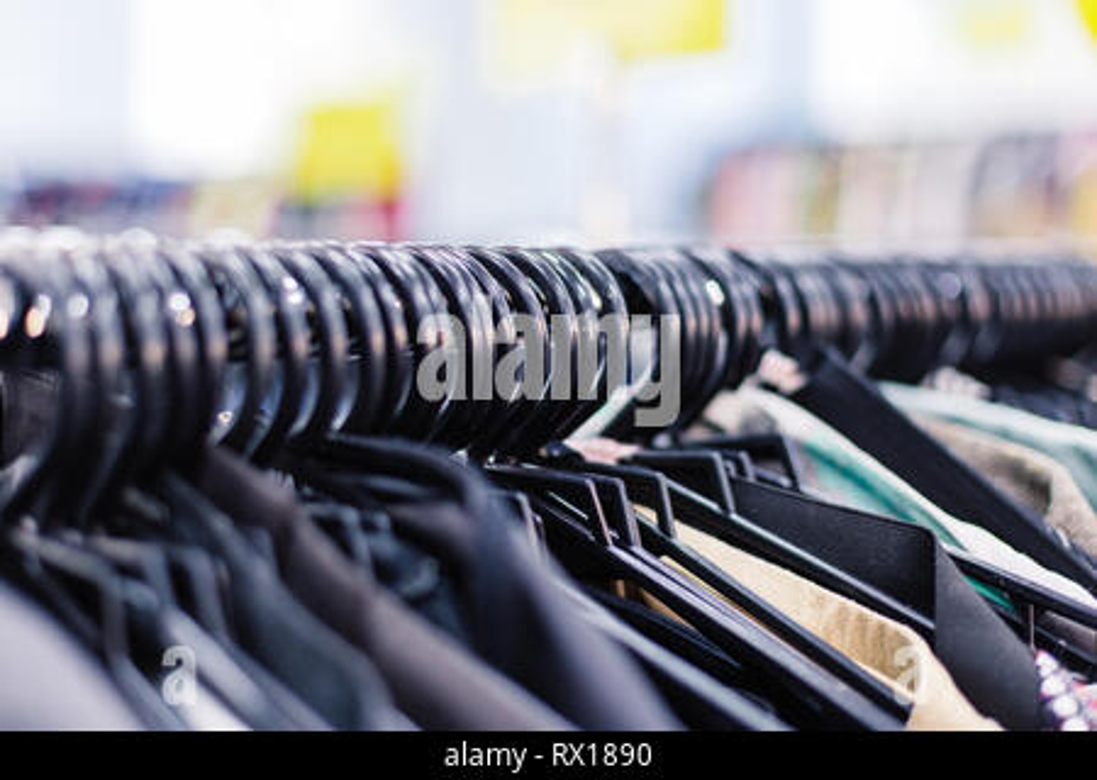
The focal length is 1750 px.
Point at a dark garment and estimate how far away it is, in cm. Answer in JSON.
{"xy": [513, 593], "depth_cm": 49.5}
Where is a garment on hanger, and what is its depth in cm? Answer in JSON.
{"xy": [856, 637], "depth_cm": 59.0}
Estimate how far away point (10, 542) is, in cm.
53.5
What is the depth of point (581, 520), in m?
0.618
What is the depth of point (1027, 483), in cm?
72.7
